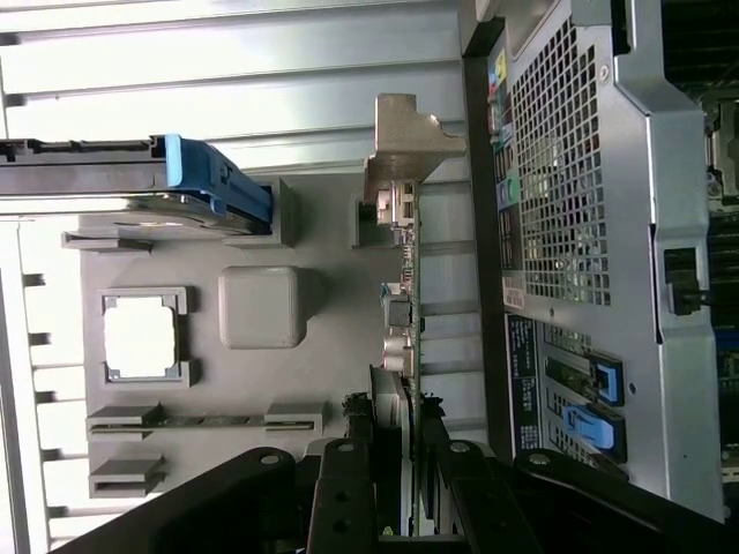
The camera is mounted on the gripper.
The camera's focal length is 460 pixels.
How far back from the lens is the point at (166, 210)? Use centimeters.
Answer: It's about 16.0 centimeters away.
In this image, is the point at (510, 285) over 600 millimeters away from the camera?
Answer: no
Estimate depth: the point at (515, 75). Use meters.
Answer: Estimated at 0.236 meters.
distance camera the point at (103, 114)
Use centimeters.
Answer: 30.1 centimeters or so.
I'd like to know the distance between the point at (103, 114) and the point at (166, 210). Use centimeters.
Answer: About 19.8 centimeters.
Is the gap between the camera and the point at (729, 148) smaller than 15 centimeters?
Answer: no
